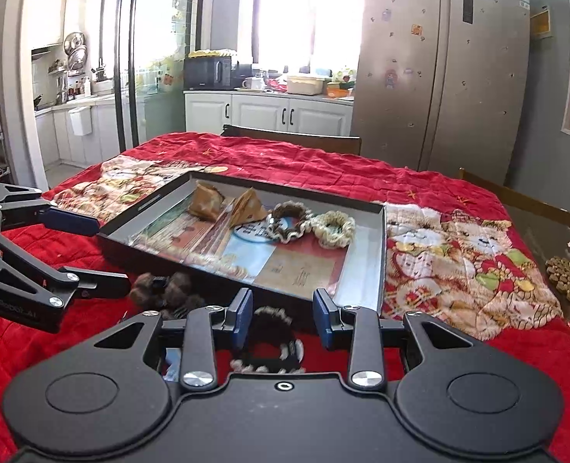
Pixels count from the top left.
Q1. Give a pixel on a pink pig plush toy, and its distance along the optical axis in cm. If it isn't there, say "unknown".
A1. unknown

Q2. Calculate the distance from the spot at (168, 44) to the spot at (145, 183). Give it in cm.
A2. 205.7 cm

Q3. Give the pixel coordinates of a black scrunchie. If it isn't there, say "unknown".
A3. (270, 341)

